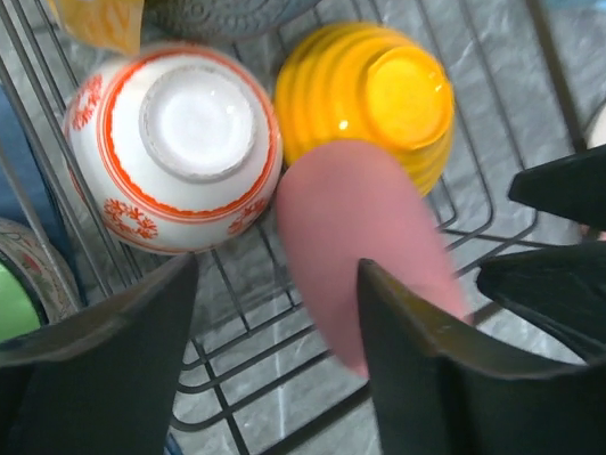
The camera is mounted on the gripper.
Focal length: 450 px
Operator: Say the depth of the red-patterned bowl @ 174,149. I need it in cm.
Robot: 18.2
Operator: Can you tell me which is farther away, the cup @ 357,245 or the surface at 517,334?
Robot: surface at 517,334
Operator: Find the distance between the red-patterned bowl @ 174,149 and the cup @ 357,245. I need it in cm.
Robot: 8.4
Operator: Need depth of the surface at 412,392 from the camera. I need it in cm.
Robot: 7.9
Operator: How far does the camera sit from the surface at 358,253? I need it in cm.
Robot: 17.8
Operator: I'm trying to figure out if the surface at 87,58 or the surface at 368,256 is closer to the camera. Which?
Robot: surface at 368,256
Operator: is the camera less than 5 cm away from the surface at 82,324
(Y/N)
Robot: N.
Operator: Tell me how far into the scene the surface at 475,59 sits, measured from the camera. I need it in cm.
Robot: 35.9
